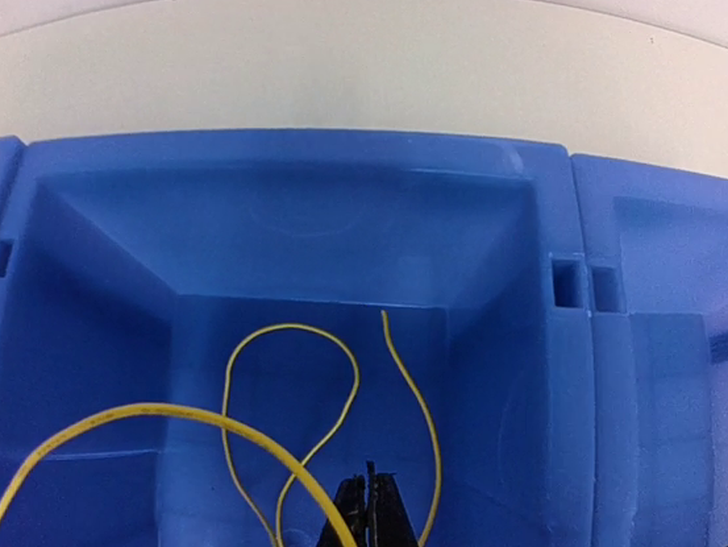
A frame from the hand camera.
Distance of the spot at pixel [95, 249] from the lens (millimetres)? That's 132 mm.
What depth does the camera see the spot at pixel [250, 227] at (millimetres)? Maybe 140 mm.
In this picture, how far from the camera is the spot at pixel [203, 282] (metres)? Roughly 0.189 m from the viewpoint.
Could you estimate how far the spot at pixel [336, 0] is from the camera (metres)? It's roughly 0.274 m from the lens.
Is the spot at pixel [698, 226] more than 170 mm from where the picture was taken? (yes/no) no
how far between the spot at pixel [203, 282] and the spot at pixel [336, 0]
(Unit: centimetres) Around 21.6 cm, point to point.
